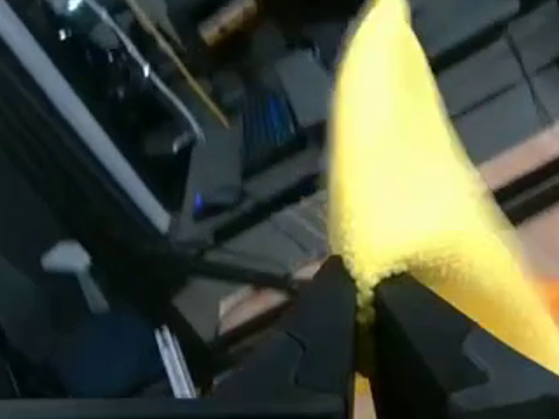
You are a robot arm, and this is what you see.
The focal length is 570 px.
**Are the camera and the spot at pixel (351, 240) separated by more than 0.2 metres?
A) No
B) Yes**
A) No

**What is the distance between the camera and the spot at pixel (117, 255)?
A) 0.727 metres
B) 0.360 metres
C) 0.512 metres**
A) 0.727 metres

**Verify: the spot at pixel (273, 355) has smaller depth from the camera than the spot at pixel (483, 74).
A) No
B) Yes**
B) Yes

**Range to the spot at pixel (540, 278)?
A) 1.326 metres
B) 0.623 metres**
B) 0.623 metres

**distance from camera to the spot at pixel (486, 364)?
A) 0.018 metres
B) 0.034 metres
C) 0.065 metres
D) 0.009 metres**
C) 0.065 metres

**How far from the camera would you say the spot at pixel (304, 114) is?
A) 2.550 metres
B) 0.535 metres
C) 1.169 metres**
C) 1.169 metres

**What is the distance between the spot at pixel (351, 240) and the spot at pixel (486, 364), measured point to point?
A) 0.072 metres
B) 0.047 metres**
B) 0.047 metres

